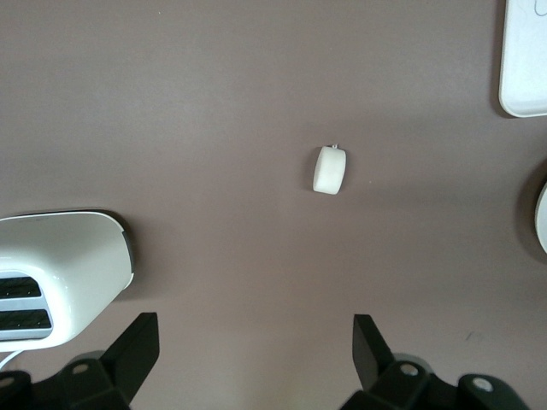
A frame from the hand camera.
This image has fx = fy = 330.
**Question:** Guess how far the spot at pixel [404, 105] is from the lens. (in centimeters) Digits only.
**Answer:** 45.0

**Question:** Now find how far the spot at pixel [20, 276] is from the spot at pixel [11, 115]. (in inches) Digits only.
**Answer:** 9.9

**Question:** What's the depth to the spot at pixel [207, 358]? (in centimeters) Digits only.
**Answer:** 57.4

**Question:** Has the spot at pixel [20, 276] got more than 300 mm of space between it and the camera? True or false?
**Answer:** True.

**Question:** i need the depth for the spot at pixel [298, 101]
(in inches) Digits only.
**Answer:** 17.8

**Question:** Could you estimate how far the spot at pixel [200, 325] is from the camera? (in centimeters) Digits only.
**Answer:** 55.6

